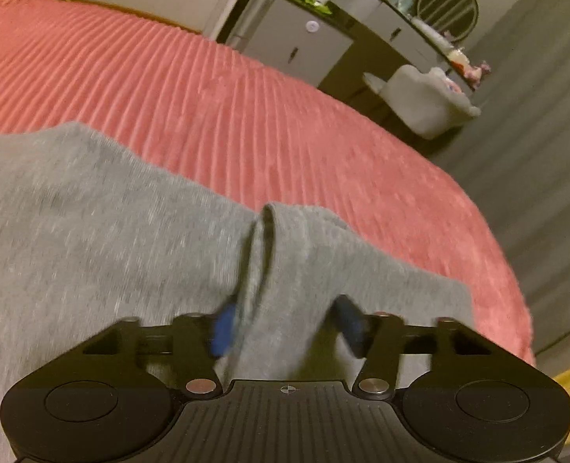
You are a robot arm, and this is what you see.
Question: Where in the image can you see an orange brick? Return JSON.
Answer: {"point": null}

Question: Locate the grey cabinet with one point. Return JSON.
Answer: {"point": [298, 46]}

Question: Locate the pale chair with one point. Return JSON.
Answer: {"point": [423, 97]}

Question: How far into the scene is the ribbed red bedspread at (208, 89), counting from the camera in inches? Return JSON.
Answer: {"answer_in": 10.5}

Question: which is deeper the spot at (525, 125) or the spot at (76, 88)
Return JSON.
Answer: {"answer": "spot at (525, 125)"}

